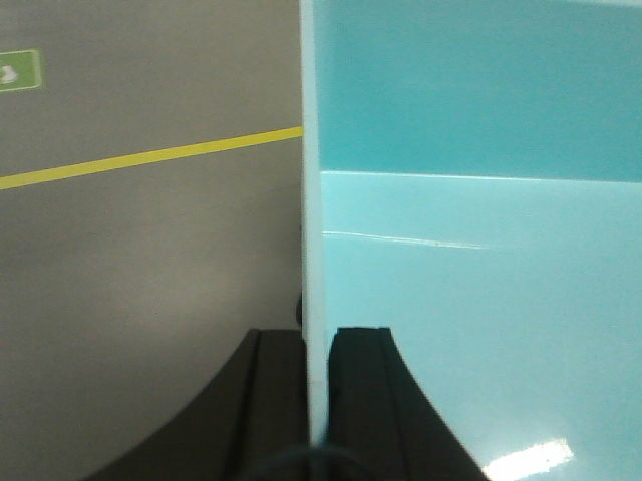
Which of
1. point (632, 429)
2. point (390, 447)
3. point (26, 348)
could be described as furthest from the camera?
point (26, 348)

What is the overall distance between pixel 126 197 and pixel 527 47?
143.9 centimetres

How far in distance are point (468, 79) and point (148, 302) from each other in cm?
122.5

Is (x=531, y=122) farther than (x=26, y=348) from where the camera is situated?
No

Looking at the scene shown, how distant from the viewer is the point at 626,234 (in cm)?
23.6

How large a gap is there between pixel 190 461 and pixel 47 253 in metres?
1.526

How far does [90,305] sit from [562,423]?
4.236 ft

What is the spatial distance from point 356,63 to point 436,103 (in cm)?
4.4

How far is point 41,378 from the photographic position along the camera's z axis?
1187 mm

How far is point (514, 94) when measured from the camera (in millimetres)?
246

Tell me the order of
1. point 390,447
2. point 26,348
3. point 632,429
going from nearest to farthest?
point 390,447 → point 632,429 → point 26,348

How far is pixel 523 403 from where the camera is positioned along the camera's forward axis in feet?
0.693

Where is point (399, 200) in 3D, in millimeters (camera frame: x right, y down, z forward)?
(44, -9, 242)

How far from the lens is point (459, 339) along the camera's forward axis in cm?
22.0

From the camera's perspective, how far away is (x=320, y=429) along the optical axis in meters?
0.088

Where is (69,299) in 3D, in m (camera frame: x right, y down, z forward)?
(-0.633, 0.211, 1.309)

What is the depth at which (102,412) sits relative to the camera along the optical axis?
1.124 meters

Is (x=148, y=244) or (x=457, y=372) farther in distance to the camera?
(x=148, y=244)

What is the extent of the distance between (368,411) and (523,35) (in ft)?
0.676

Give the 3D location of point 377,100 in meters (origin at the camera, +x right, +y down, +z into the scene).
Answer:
(0.033, -0.058, 0.243)

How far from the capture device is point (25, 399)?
1156 millimetres

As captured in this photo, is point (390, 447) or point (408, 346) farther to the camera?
point (408, 346)

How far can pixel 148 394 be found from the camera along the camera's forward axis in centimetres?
111.7
